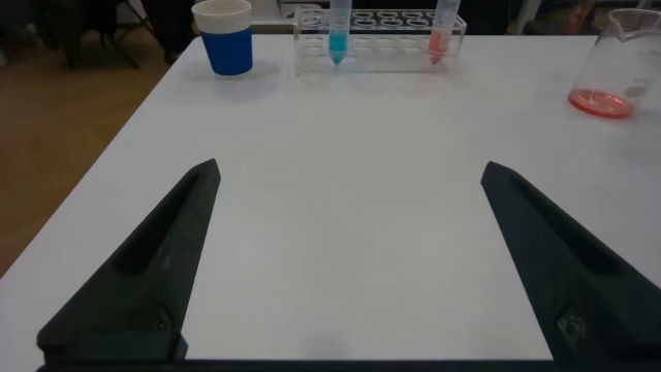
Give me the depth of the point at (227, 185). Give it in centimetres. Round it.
32 centimetres.
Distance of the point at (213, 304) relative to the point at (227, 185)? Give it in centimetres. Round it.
12 centimetres.
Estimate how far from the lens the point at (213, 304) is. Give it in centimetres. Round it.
23 centimetres.
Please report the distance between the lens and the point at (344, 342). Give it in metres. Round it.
0.21 metres.
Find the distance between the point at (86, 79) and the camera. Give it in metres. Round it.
2.04 metres.
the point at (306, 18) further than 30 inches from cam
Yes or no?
No.
